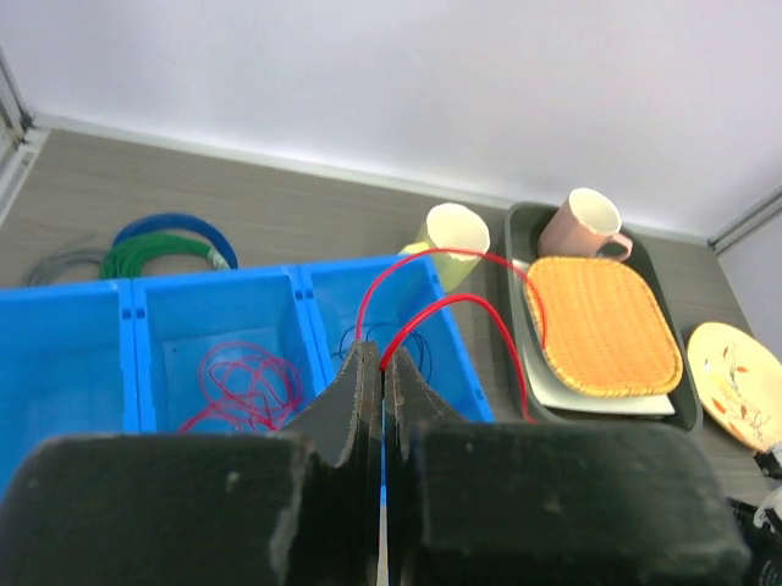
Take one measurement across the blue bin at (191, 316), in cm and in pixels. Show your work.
True size ≈ 14.8 cm
Edges: (137, 357), (313, 340)
Size in pixels = √((313 − 137)² + (357 − 340)²) = 177 px
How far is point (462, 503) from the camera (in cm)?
3.1
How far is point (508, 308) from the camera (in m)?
0.61
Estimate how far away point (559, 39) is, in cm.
59.0
